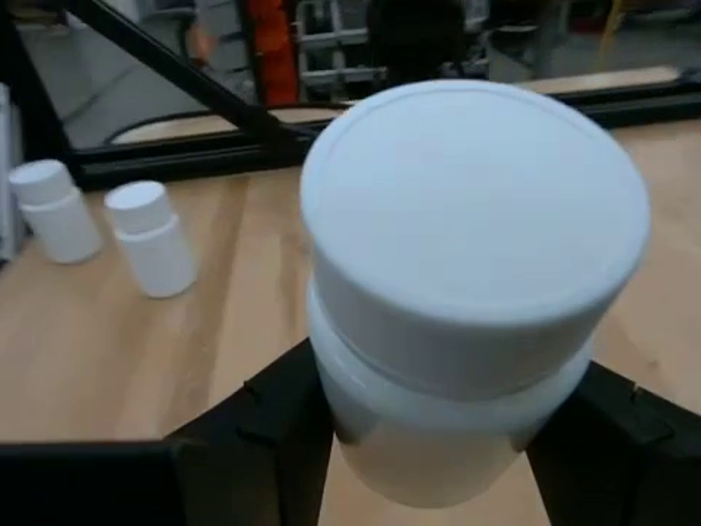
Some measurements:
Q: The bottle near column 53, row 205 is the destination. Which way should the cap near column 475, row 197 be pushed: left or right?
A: Left.
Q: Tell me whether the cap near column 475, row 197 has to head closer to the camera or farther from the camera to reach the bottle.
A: Farther.
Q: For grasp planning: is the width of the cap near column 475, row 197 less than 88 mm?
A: Yes.
